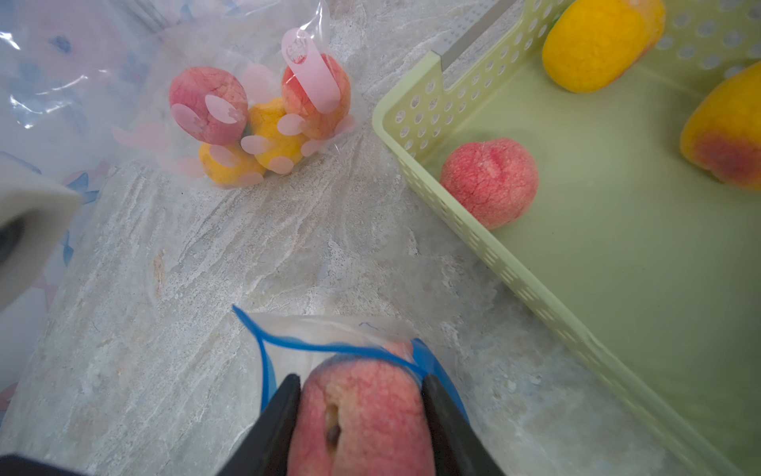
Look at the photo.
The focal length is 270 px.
Where would you grab the petal-printed bag seen at (255, 123), its left or right side, to pull it out toward the nearest side edge of the image?

left

A person stands in front of the camera, facing it. Which of their hands, left or right, is farther from the green basket seen at (617, 268)?

right

